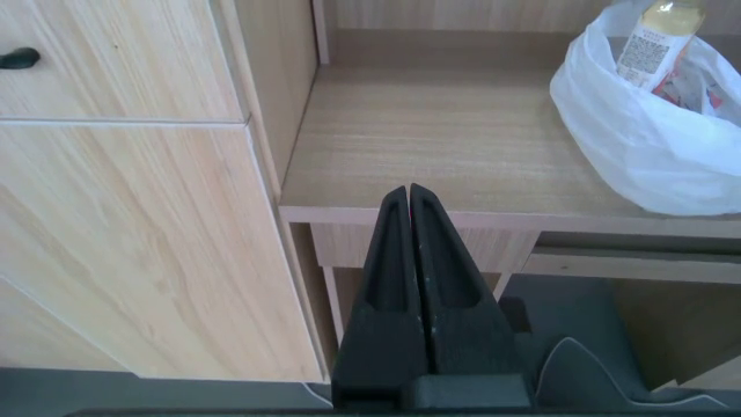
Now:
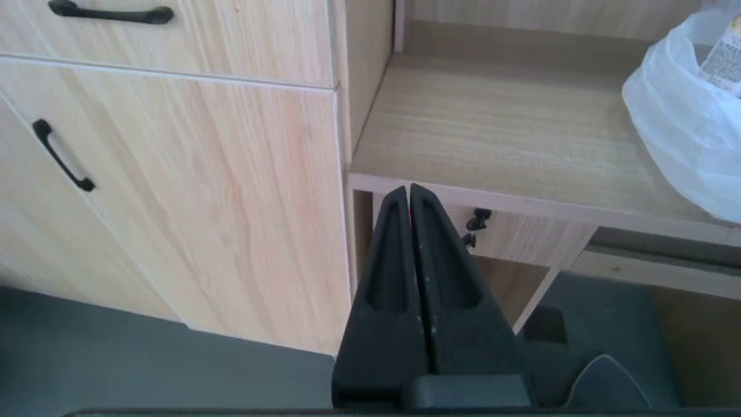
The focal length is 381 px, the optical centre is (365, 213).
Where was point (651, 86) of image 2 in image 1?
[575, 84]
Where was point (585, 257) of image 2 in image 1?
[533, 260]
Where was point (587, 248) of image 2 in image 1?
[534, 251]
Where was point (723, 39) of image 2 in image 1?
[635, 33]
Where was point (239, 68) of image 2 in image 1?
[133, 109]
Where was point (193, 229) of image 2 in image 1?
[120, 280]
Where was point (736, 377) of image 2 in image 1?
[684, 344]
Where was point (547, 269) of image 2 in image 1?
[498, 274]
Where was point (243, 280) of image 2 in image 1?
[188, 324]
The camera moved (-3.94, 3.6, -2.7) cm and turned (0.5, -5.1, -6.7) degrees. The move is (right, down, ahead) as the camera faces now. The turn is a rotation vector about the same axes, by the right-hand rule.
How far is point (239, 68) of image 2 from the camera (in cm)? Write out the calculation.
In image 1: (133, 109)
Lens distortion: small
Without the rotation = (133, 109) rotated by (-0.5, 5.1, 6.7) degrees = (190, 94)
Shift in x = 190 - 239 = -49 px
Pixels from centre = 190 - 365 = -175 px
Depth = (focal length × move right - pixels from centre × move ahead) / shift = (381 × (-3.94) - (-175) × (-2.7)) / (-49) = (-1501.14 - 472.5) / (-49) = -1973.64 / (-49) = 40.3 cm
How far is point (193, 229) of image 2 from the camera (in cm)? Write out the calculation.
In image 1: (120, 280)
Lens distortion: small
Without the rotation = (120, 280) rotated by (-0.5, 5.1, 6.7) degrees = (159, 254)
Shift in x = 159 - 193 = -34 px
Pixels from centre = 159 - 365 = -206 px
Depth = (focal length × move right - pixels from centre × move ahead) / shift = (381 × (-3.94) - (-206) × (-2.7)) / (-34) = (-1501.14 - 556.2) / (-34) = -2057.34 / (-34) = 60.5 cm
